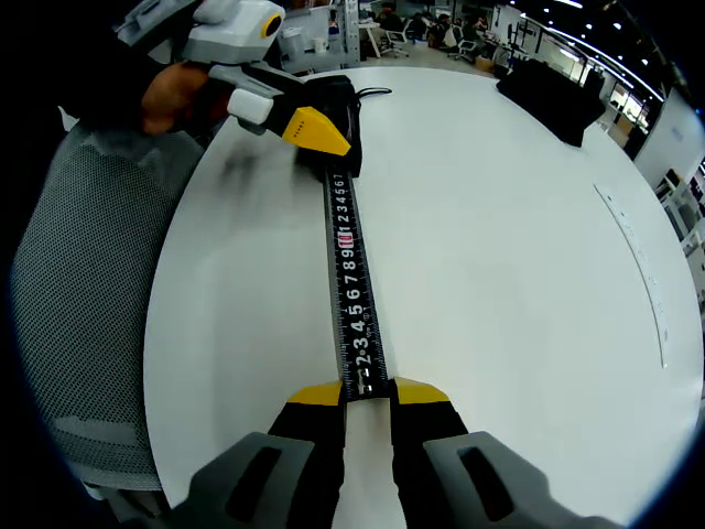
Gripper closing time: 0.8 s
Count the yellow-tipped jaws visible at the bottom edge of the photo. Two
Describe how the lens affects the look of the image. The image has strong wide-angle distortion, with curved edges and dark corners.
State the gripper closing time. The gripper closing time is 0.8 s.
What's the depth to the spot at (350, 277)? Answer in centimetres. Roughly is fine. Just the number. 14
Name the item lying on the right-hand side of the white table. A thin white strip that looks like a ruler is lying on the right side of the table.
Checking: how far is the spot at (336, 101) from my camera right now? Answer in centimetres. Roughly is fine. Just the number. 15
